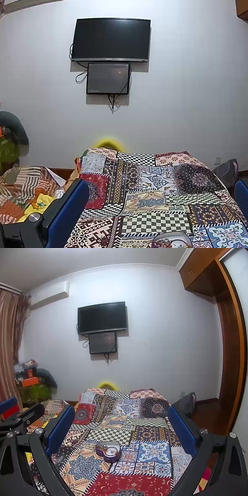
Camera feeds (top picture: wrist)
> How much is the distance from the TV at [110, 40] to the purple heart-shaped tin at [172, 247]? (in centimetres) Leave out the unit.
163.6
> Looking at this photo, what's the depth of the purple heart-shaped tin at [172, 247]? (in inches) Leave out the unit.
13.0
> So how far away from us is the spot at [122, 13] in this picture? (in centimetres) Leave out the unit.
155.6
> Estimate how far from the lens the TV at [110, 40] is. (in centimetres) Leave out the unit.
153.2
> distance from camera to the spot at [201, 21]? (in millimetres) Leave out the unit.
1552
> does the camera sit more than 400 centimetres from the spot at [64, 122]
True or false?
False
